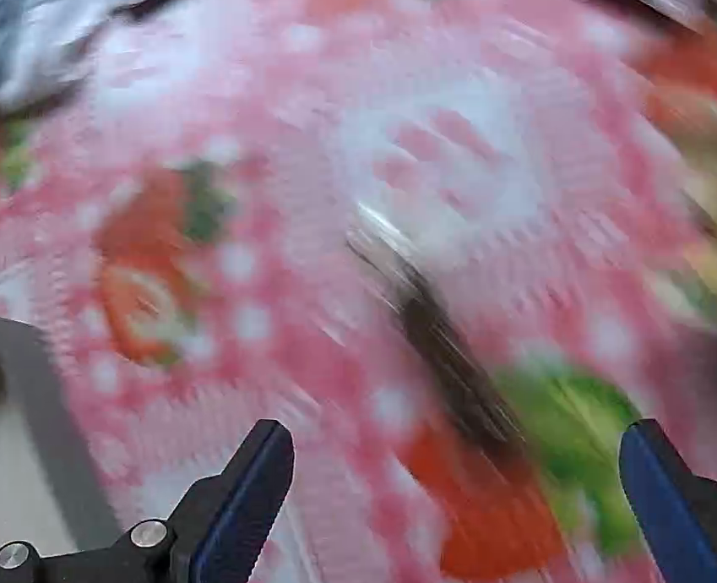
Operator: What's the depth to pixel 566,448, in cm?
Robot: About 14.5 centimetres.
Operator: What's the straight distance from pixel 566,448 over to pixel 377,165, in cm?
Robot: Roughly 11.2 centimetres.
Operator: In this picture, how far from the camera is pixel 357,252, in cm?
Robot: Maybe 17.2 centimetres.
Operator: Which is the more distant of pixel 377,165 and pixel 499,480?
Robot: It would be pixel 377,165.
Operator: For this image, determine the depth of pixel 159,427. [cm]
Robot: Estimated at 18.2 centimetres.
Operator: Distance of pixel 633,33 from the lens, in cm?
Robot: 15.9 centimetres, roughly.
Operator: Say whether pixel 379,549 is located less than 7 centimetres from the camera that shot this. Yes or no?
Robot: No
